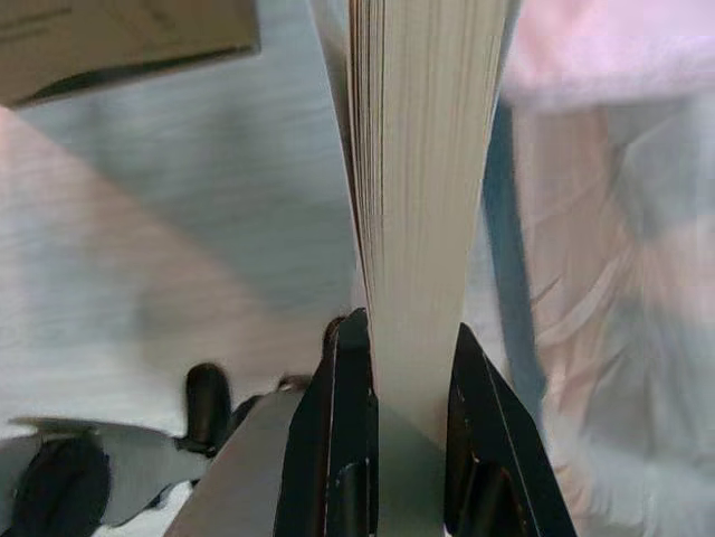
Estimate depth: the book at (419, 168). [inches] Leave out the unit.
2.5
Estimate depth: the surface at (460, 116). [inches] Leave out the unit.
2.4
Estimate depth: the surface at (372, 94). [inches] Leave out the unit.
2.4
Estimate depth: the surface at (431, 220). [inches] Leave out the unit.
2.6
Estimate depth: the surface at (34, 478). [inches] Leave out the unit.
12.9
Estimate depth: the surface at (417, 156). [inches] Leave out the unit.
2.5
